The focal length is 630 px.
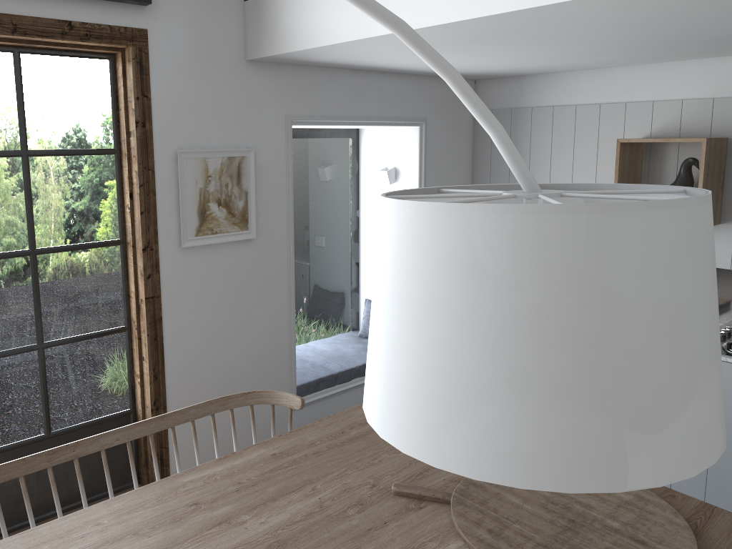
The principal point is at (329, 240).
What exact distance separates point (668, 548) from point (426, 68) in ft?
9.09

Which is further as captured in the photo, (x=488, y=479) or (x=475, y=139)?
(x=475, y=139)

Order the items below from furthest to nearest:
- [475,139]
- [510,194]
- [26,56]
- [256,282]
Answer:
[475,139], [256,282], [26,56], [510,194]

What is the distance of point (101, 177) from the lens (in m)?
2.95

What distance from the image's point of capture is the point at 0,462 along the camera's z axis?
2805 millimetres

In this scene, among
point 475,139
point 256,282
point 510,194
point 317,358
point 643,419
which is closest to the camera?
point 643,419

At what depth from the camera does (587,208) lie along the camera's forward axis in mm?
620

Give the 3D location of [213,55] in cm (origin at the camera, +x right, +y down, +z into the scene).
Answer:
(-57, -91, 309)

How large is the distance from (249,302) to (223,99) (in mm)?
1076

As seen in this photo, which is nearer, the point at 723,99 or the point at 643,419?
the point at 643,419

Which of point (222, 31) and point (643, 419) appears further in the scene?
point (222, 31)

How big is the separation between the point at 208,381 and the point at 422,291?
109 inches

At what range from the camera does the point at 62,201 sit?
2.85m

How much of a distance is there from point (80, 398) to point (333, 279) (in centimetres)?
204

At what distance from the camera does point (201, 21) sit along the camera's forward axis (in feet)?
9.95

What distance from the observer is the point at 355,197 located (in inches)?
182

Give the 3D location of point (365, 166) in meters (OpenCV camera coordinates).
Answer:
(0.26, -0.53, 4.55)

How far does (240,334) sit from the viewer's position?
11.1ft

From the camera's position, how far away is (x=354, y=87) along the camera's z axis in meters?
3.71

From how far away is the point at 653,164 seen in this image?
11.7ft

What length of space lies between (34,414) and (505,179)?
10.4 feet

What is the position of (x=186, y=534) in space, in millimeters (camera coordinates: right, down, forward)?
(-365, 756, 1625)

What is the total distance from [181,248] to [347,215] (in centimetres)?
174
